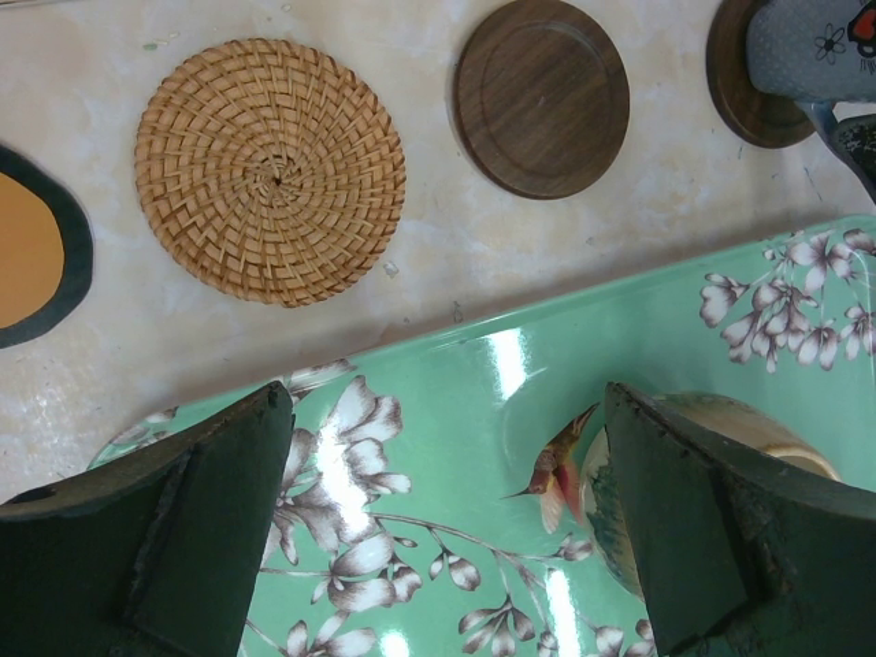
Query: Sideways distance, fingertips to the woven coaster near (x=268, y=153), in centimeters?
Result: left: 7.4 centimeters
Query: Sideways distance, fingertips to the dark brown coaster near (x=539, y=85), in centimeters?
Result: right: 4.1 centimeters
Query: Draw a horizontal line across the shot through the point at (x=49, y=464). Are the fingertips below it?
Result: no
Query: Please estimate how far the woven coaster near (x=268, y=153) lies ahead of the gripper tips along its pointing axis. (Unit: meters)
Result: around 0.113 meters
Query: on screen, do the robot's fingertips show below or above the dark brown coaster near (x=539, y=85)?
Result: below
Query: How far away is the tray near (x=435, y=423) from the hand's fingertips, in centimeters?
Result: around 11.1 centimeters
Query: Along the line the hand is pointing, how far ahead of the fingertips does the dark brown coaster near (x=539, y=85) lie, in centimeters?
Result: around 16.4 centimeters
